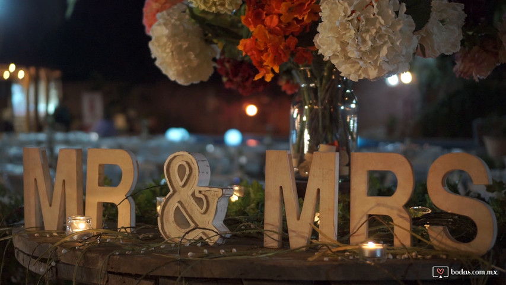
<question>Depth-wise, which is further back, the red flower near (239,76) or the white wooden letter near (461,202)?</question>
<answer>The red flower</answer>
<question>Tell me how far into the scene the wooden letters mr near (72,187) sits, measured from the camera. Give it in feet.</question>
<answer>4.9 feet</answer>
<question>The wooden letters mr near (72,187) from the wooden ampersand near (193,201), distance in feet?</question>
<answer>0.8 feet</answer>
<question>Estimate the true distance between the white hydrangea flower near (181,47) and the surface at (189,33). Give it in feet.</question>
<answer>0.1 feet</answer>
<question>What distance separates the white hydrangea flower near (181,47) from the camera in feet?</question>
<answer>5.3 feet</answer>
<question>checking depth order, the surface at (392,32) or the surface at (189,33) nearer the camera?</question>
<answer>The surface at (392,32)</answer>
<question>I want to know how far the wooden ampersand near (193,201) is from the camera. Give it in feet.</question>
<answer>4.6 feet</answer>
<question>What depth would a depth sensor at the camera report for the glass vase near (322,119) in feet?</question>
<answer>5.2 feet</answer>
